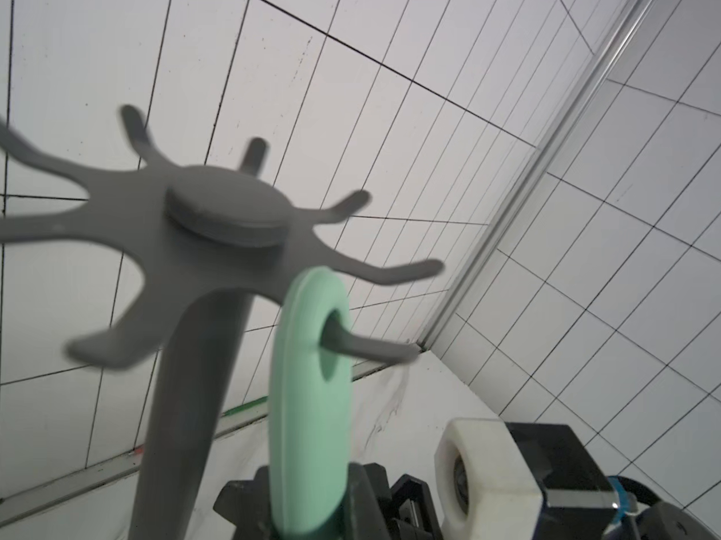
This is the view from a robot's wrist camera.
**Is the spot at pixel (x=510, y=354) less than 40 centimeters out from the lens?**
No

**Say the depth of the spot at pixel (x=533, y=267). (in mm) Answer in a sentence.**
Measured from the camera, the spot at pixel (x=533, y=267) is 799 millimeters away.

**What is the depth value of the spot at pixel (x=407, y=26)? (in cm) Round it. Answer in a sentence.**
Seen from the camera, the spot at pixel (x=407, y=26) lies at a depth of 38 centimeters.

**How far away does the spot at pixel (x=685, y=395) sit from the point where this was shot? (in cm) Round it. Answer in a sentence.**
The camera sees the spot at pixel (x=685, y=395) at a depth of 68 centimeters.

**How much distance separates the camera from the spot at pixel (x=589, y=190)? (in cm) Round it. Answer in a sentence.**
In this image, the depth of the spot at pixel (x=589, y=190) is roughly 74 centimeters.

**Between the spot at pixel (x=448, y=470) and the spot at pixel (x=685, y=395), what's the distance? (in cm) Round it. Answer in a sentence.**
Measured point to point, the spot at pixel (x=448, y=470) and the spot at pixel (x=685, y=395) are 71 centimeters apart.

